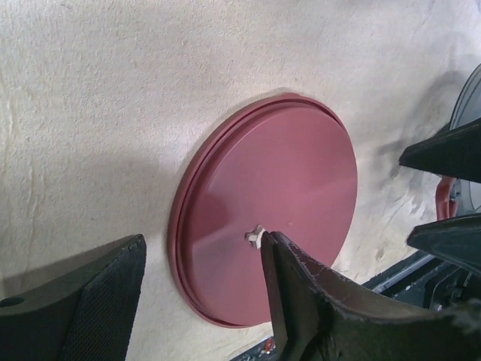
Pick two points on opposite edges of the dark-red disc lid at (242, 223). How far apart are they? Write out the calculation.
Physical span ≈ 13.5 cm
Edge pixels: (176, 284), (345, 131)
Span in the image = √((345 − 176)² + (284 − 131)²) = 228 px
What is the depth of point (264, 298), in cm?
20.0
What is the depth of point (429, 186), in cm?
32.2
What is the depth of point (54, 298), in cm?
7.3
